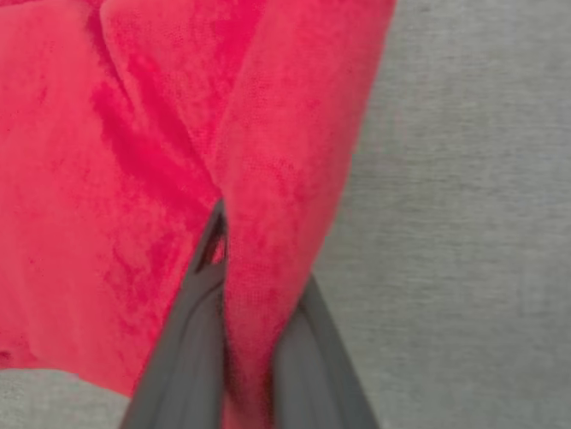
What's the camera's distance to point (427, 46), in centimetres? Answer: 16.5 cm
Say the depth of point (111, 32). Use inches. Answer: 5.1 in
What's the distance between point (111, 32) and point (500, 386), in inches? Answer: 7.4 in
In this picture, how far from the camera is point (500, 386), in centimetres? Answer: 16.9 cm
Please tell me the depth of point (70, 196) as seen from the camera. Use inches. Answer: 5.4 in
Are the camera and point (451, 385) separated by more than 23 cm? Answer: no
